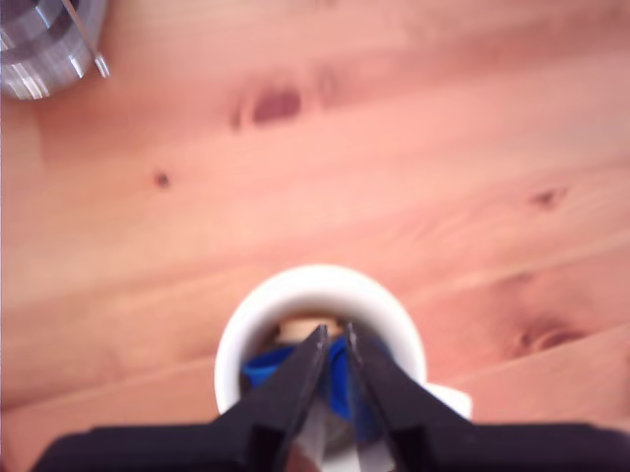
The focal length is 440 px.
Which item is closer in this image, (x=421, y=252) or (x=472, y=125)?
(x=421, y=252)

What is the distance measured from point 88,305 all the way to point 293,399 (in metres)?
0.212

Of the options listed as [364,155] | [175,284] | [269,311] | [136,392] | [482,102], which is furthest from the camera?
[482,102]

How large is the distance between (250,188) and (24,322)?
14.9cm

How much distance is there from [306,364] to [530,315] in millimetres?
213

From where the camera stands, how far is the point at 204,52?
1.047 feet

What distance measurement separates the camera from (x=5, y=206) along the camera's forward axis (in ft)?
0.893

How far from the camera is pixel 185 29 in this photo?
1.067 feet

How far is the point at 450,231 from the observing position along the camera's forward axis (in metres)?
0.284

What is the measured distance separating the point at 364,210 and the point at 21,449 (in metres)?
0.230

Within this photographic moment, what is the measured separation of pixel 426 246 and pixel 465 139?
0.086 metres

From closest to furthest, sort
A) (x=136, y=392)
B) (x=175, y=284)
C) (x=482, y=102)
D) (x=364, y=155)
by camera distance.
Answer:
(x=136, y=392), (x=175, y=284), (x=364, y=155), (x=482, y=102)

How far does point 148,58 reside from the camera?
315 mm

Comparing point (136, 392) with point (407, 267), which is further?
point (407, 267)

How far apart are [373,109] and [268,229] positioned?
0.115 m

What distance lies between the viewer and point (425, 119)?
1.021ft

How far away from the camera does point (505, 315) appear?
0.877ft

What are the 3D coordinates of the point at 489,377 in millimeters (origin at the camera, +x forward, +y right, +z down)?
(254, 98, 78)

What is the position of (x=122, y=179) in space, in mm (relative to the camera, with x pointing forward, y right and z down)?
(283, -124, -38)

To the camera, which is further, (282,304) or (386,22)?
(386,22)

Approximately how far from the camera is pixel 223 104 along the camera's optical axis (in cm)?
30.5

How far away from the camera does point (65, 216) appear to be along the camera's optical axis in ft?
0.893

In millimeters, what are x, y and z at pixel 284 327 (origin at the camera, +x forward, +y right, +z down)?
(218, -16, 43)
